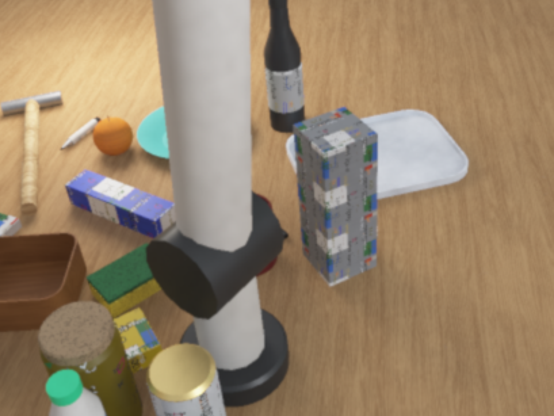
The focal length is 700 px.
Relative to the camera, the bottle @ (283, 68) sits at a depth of 109.7 cm.
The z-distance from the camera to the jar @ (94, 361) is 66.4 cm.
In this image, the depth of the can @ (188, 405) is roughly 64.5 cm.
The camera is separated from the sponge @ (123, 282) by 88.5 cm.
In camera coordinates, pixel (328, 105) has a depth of 123.3 cm.
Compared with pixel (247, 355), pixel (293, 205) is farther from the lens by 26.8 cm.
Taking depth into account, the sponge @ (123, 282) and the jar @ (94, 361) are 22.7 cm apart.
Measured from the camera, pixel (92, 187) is 103.4 cm away.
